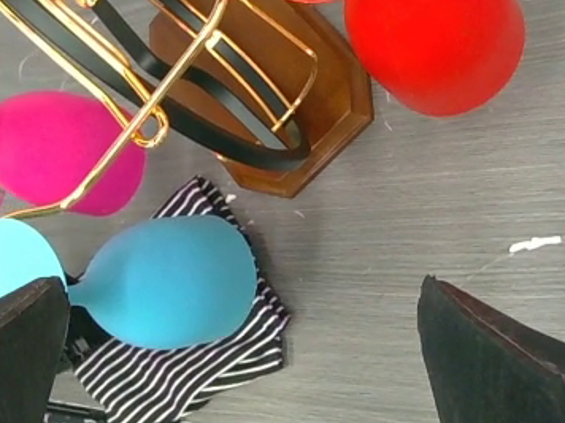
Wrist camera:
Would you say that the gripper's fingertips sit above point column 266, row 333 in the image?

yes

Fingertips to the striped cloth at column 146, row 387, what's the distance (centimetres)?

42.0 centimetres

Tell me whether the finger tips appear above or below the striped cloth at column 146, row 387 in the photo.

above

